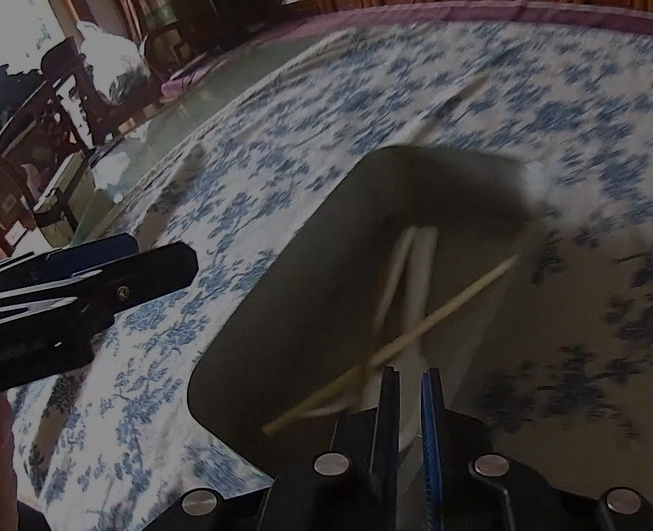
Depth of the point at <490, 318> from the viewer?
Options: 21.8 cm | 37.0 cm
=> 21.8 cm
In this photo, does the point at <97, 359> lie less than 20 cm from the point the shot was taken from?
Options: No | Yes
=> No
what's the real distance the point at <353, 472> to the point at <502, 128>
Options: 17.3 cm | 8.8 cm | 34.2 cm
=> 34.2 cm
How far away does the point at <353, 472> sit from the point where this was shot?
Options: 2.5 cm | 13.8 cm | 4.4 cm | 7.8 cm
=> 7.8 cm
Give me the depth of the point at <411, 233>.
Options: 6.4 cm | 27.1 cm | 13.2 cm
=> 27.1 cm
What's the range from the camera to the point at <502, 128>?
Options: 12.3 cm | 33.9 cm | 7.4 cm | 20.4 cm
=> 33.9 cm
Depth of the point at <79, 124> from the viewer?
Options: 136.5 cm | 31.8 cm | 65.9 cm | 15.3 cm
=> 136.5 cm
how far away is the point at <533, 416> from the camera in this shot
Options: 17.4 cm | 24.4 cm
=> 17.4 cm
